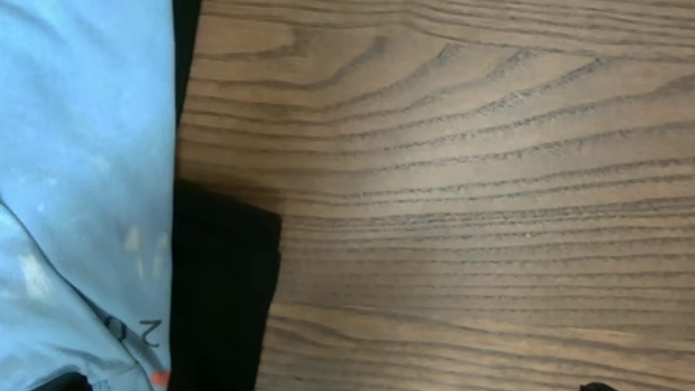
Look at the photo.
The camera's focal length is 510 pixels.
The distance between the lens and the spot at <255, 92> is 22 centimeters.
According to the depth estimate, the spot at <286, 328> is 23 centimeters from the camera.
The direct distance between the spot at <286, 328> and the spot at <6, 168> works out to 14 centimeters.
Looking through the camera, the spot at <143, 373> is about 21 centimeters away.
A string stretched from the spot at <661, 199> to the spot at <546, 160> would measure 5 centimeters.
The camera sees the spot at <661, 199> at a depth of 22 centimeters.
